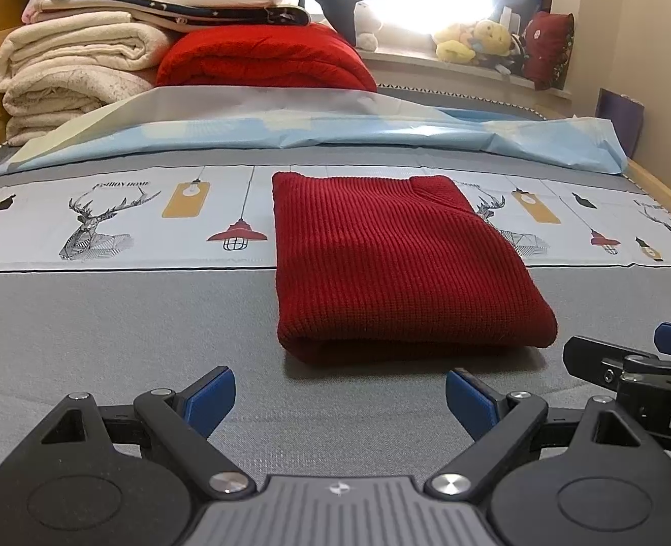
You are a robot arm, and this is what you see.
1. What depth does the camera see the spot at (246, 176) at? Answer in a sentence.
The camera's distance to the spot at (246, 176) comes out to 64.2cm.
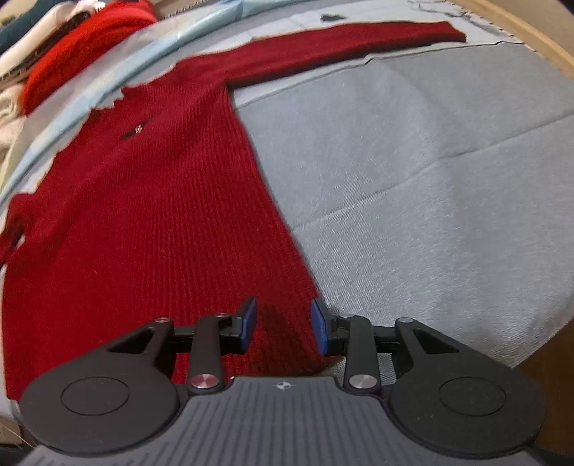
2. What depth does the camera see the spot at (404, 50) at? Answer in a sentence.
The camera's distance to the spot at (404, 50) comes out to 30.6cm.
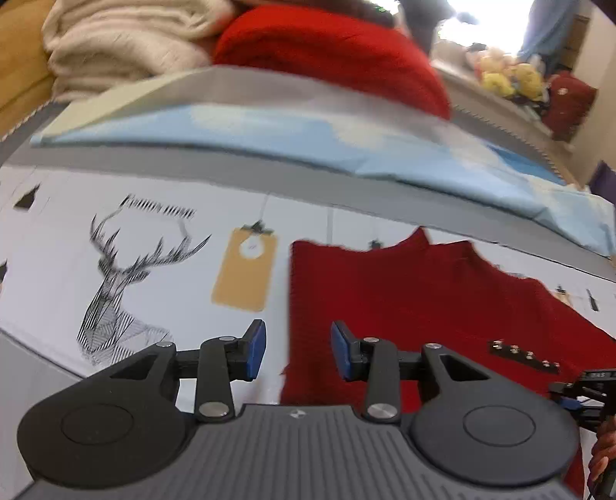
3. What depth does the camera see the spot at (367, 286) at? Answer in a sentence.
The camera's distance to the spot at (367, 286) comes out to 32.0cm.
